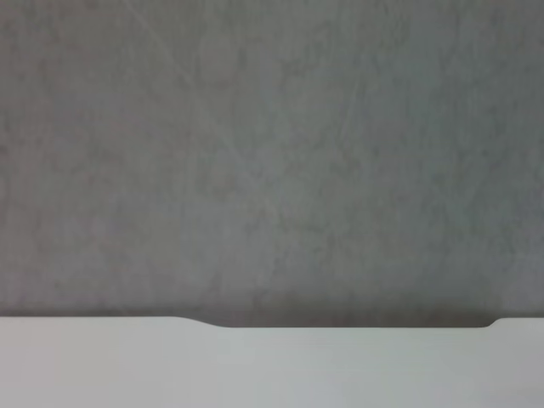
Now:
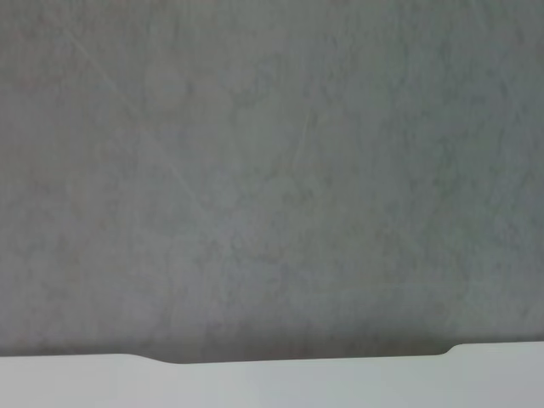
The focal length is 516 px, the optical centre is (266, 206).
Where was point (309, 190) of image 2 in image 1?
[356, 161]
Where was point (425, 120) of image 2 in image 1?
[475, 90]
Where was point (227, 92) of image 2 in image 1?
[277, 61]
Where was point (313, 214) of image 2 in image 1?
[359, 185]
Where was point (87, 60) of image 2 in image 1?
[144, 30]
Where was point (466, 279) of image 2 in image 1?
[512, 253]
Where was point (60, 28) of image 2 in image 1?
out of view
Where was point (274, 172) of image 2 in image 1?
[321, 143]
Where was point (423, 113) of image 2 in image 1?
[474, 83]
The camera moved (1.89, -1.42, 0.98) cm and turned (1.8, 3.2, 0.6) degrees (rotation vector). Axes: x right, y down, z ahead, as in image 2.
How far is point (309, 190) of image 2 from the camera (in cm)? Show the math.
In image 1: (356, 161)
Lens distortion: small
Without the rotation = (356, 161) rotated by (-1.8, -3.2, -0.6) degrees = (326, 177)
Shift in x = 326 - 309 = 17 px
Pixels from centre = 326 - 266 = 60 px
Depth = (focal length * move right - pixels from centre * move ahead) / shift = (516 * 1.89 - 60 * 0.98) / 17 = (975.24 - 58.8) / 17 = 916.44 / 17 = 53.9 cm
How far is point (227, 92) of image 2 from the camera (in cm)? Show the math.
In image 1: (277, 61)
Lens distortion: small
Without the rotation = (277, 61) rotated by (-1.8, -3.2, -0.6) degrees = (247, 78)
Shift in x = 247 - 227 = 20 px
Pixels from centre = 247 - 266 = -19 px
Depth = (focal length * move right - pixels from centre * move ahead) / shift = (516 * 1.89 - (-19) * 0.98) / 20 = (975.24 - (-18.62)) / 20 = 993.86 / 20 = 49.7 cm
